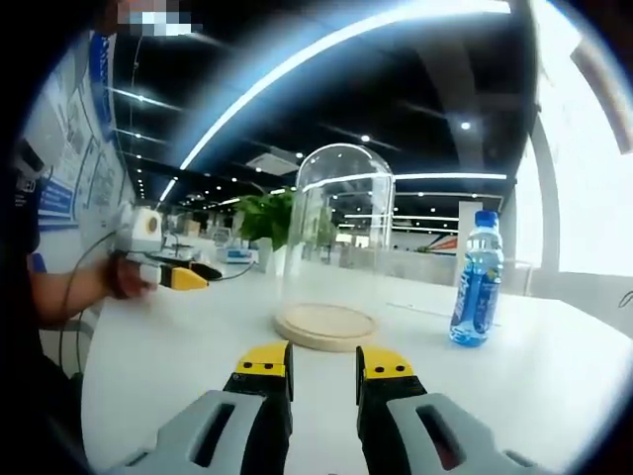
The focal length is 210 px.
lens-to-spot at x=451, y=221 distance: 4.4 meters.
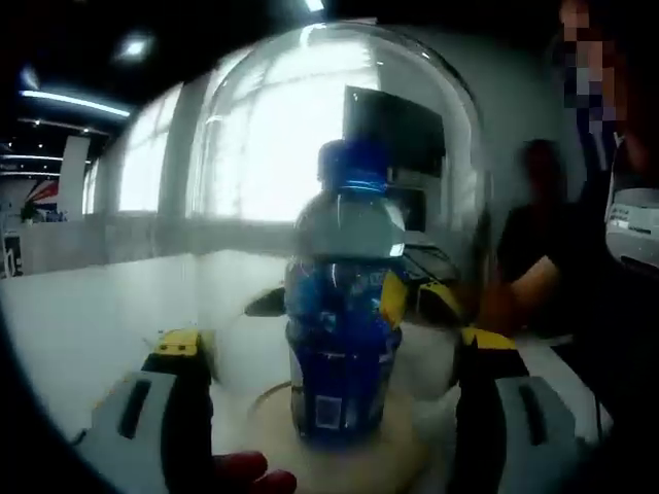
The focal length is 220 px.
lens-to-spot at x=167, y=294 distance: 0.4 meters.
